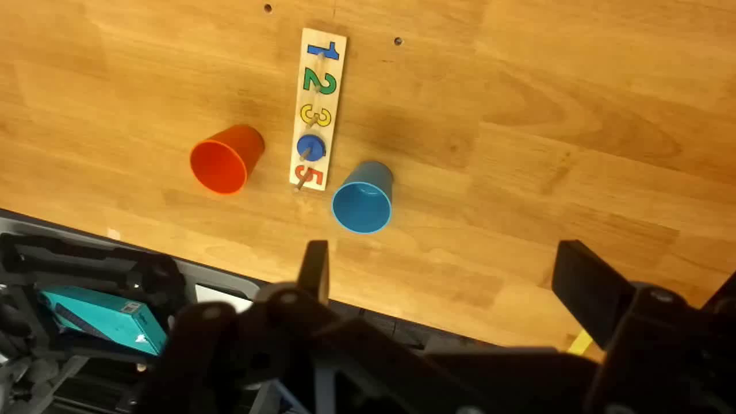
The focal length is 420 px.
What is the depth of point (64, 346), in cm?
134.9
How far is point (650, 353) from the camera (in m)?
0.086
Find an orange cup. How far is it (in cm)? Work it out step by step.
Pixel: (213, 158)
Opposite edges: (197, 177), (263, 144)
Size in pixels = √((263 - 197)² + (177 - 144)²) = 74 px
Real size ≈ 9.8 cm
Depth = focal length × real size / size in pixels = 420 × 9.8 / 74 = 55.6 cm
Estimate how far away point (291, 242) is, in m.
0.694
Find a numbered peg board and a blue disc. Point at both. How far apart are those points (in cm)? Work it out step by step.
Numbered peg board: at (323, 45), depth ≈ 50.4 cm
Blue disc: at (310, 141), depth ≈ 56.2 cm
Offset across the image ≈ 10.9 cm
Depth offset = 56.2 - 50.4 = 5.8 cm
Straight-line distance = √(offset across the image² + depth offset²) = √(10.9² + 5.8²) = 12.3 cm
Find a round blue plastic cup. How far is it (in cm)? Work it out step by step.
Pixel: (361, 199)
Opposite edges: (360, 233), (363, 163)
Size in pixels = √((363 - 360)² + (233 - 163)²) = 70 px
Real size ≈ 9.2 cm
Depth = focal length × real size / size in pixels = 420 × 9.2 / 70 = 55.2 cm
